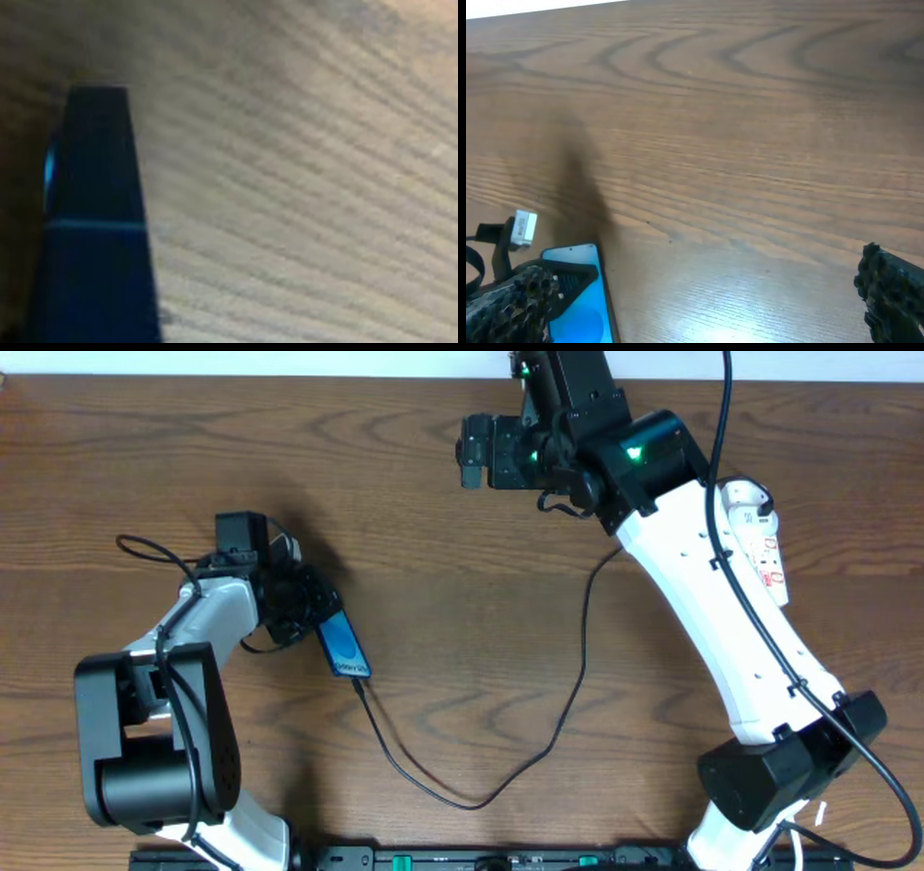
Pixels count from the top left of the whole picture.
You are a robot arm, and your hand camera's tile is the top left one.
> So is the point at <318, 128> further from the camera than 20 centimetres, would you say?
no
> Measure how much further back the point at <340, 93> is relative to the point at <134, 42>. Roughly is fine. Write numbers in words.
three centimetres
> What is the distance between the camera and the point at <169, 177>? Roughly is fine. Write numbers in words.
eleven centimetres
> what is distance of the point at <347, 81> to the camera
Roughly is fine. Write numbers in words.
twelve centimetres
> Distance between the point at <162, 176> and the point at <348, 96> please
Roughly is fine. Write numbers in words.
four centimetres
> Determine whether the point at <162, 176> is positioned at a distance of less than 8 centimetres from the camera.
no
